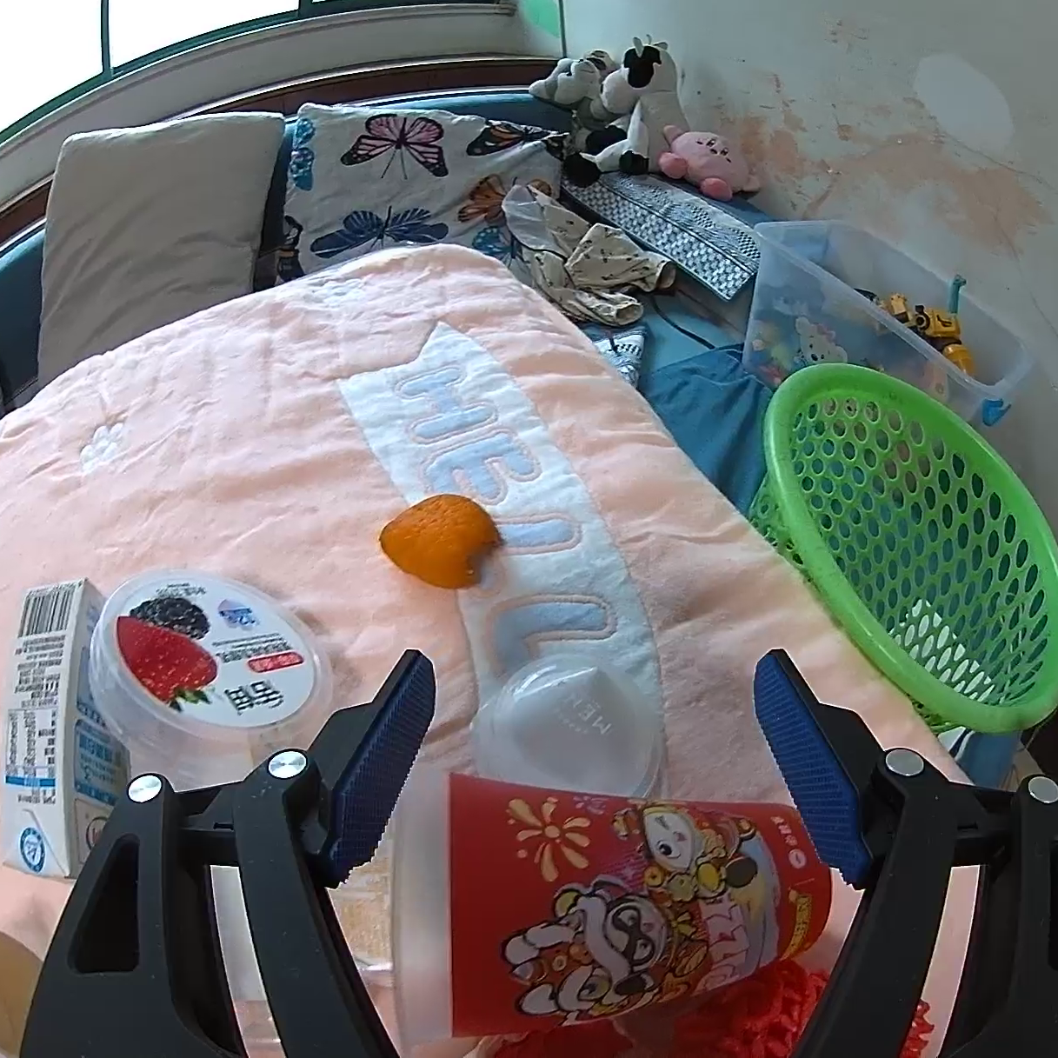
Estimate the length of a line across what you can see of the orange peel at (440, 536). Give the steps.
True span ≈ 3.8 cm
Edge pixels: (417, 577), (463, 497)
Span in pixels = sqrt((463 - 417)^2 + (577 - 497)^2) = 92 px
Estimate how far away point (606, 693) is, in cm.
17.8
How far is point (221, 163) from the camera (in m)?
0.619
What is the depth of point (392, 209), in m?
0.827
